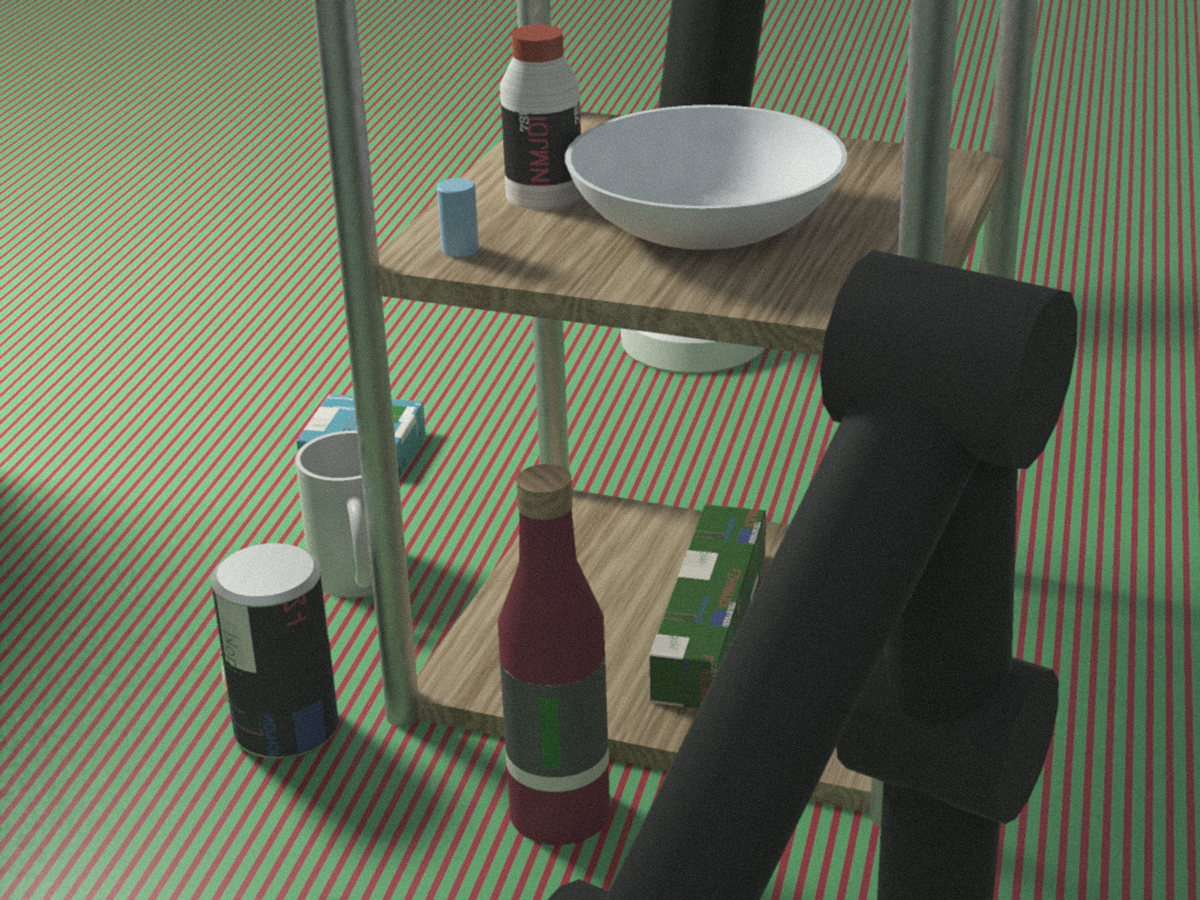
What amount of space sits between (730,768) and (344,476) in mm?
673

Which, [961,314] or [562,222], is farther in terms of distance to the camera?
[562,222]

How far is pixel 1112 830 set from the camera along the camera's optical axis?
114.7 centimetres

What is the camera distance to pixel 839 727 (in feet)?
2.619

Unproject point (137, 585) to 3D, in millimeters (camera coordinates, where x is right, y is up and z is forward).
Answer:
(-329, -96, 1402)

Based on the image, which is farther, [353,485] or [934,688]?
[353,485]

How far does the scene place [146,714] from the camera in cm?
127.0

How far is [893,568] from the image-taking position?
0.784 metres

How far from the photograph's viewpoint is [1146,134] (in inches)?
83.19

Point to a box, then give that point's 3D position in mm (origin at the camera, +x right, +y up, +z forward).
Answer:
(707, 603), at (69, -99, 1268)

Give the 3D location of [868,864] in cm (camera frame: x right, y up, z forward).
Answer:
(15.4, -23.7, 112.8)

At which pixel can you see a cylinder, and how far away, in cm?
(458, 217), 110.2 cm

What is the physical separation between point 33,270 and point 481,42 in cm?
76.7

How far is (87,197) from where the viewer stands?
2.041m

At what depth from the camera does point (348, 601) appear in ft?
4.516

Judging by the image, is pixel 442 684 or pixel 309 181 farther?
pixel 309 181

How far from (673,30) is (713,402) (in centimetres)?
30.1

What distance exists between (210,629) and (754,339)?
1.645ft

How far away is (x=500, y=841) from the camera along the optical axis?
3.785 feet
